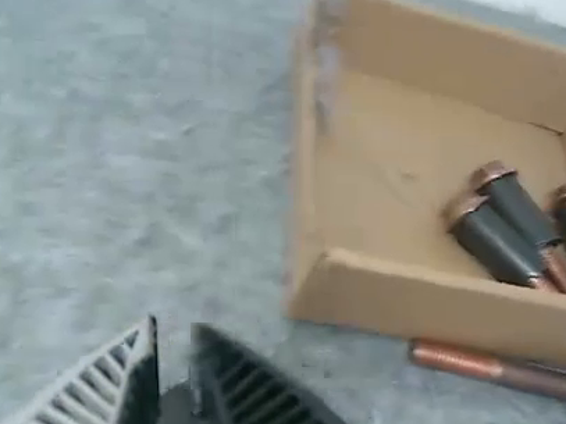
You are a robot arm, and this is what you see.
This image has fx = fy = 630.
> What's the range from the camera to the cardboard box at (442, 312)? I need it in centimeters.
That's 21.5 cm.
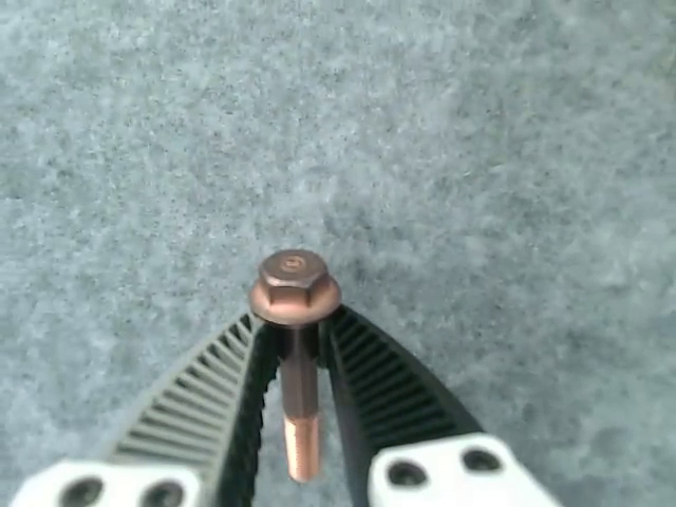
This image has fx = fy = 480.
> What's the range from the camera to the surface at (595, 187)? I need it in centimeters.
That's 15.2 cm.
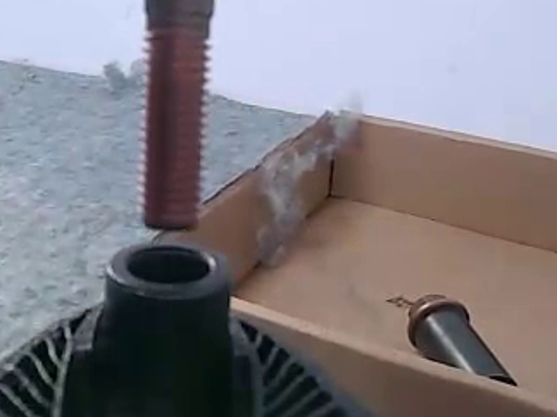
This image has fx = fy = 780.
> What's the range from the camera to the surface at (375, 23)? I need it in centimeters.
That's 45.7 cm.
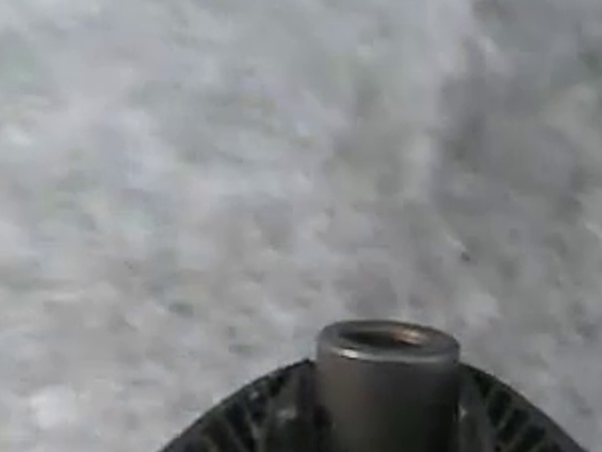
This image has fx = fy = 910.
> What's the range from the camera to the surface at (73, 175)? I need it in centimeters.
That's 15.3 cm.
